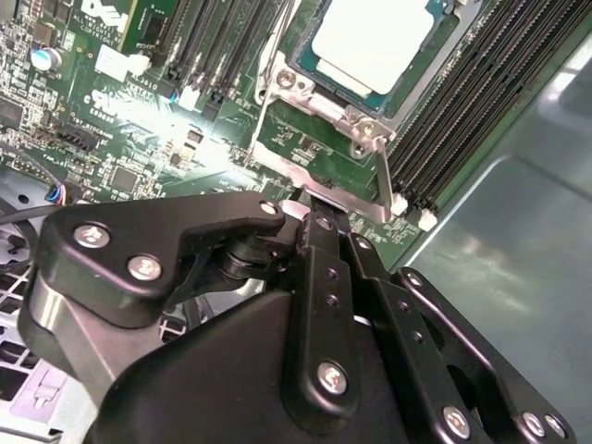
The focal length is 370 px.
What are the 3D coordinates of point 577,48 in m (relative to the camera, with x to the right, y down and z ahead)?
(0.135, -0.082, 0.174)

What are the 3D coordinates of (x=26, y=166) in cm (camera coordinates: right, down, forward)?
(-13.7, -2.7, 18.6)

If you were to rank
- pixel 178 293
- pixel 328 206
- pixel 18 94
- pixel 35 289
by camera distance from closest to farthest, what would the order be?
pixel 35 289
pixel 178 293
pixel 328 206
pixel 18 94

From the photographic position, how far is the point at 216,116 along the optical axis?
7.06 inches

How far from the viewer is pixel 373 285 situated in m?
0.101

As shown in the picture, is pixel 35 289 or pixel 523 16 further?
pixel 523 16

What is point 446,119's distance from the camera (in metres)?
0.185

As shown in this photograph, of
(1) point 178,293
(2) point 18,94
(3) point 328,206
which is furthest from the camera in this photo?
(2) point 18,94

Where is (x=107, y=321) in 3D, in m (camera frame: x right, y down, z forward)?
(-0.034, 0.018, 0.066)

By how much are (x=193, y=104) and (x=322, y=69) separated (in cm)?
5.9

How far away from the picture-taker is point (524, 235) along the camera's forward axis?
0.524ft

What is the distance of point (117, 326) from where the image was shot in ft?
0.218

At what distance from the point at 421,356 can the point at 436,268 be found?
13.2 centimetres

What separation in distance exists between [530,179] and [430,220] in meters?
0.049

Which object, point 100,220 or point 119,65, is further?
point 119,65

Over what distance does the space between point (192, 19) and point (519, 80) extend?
15.6 centimetres

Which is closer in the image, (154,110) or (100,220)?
(100,220)

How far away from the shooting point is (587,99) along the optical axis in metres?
0.163

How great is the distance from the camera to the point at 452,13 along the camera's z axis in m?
0.162

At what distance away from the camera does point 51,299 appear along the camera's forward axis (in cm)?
6.7

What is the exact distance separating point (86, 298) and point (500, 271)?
162 mm

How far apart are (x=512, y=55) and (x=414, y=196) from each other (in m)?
0.080

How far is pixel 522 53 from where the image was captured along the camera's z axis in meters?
0.172
